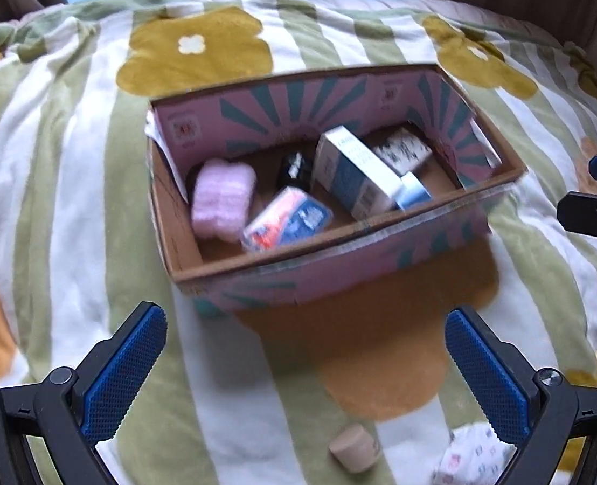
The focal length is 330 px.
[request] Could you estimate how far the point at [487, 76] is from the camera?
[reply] The depth is 0.503 m.
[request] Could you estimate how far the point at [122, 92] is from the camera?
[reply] The depth is 0.377 m.
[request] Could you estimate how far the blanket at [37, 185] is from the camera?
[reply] The depth is 0.290 m.
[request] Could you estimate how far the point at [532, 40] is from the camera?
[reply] The depth is 0.646 m.
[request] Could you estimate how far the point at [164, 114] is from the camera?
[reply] The depth is 0.271 m.
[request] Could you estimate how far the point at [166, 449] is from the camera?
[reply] The depth is 0.212 m.
